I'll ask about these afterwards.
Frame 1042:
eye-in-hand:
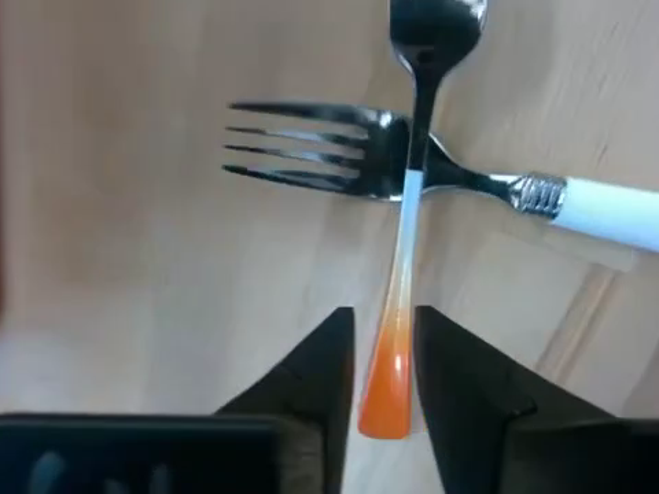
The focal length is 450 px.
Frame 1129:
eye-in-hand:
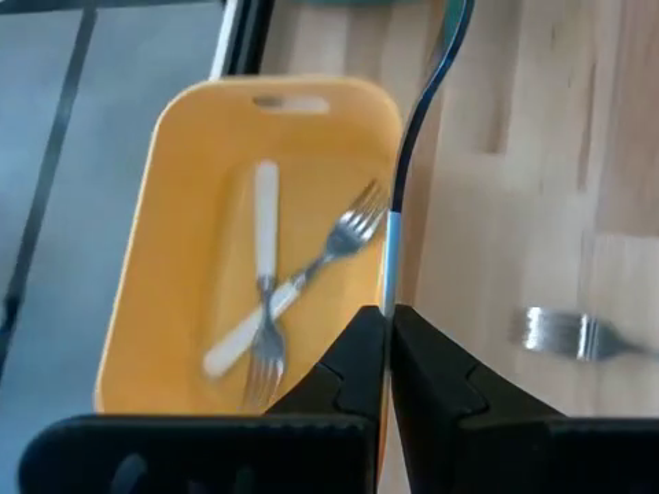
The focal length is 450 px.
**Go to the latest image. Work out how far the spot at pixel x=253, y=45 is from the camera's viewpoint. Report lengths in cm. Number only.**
33.8

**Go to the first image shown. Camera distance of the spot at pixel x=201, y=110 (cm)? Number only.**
12.4

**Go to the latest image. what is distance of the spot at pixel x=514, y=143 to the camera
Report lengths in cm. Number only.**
27.2

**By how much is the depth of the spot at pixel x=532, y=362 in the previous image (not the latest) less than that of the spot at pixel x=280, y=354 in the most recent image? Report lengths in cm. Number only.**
14.9

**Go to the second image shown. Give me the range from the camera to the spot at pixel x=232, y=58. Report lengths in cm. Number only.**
33.9

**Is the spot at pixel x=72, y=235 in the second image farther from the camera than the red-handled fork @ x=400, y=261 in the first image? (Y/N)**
Y

